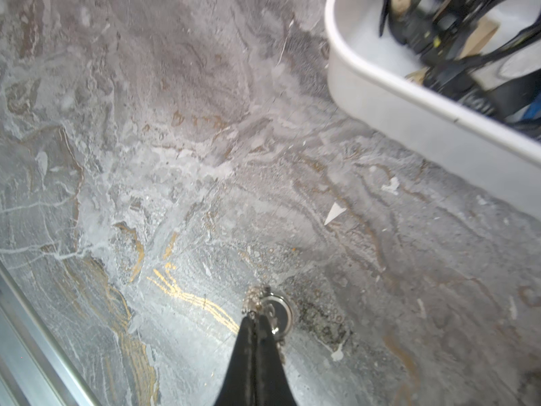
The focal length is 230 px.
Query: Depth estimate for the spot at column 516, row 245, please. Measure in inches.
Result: about 6.7 inches
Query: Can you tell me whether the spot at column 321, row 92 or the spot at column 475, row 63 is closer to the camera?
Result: the spot at column 475, row 63
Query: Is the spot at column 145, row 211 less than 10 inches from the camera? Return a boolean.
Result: true
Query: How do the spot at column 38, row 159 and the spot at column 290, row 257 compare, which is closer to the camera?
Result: the spot at column 290, row 257
